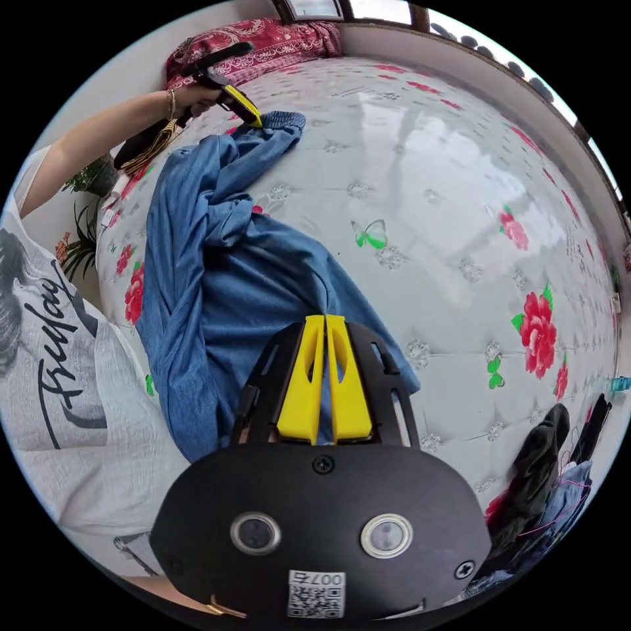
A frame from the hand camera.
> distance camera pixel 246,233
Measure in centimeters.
The camera is 16.9 centimeters from pixel 246,233.
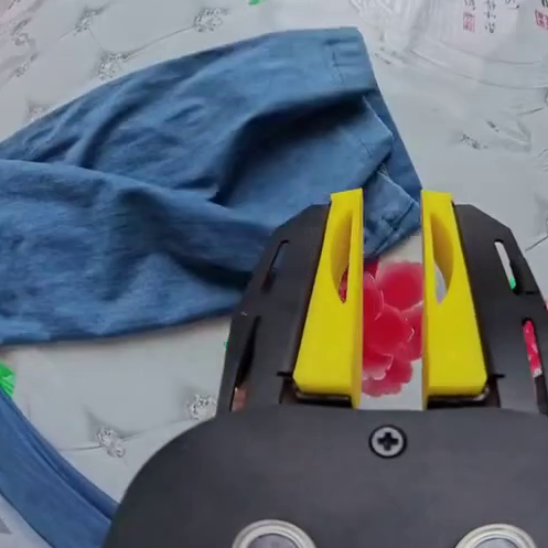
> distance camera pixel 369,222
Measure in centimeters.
The camera is 18.6 centimeters from pixel 369,222.
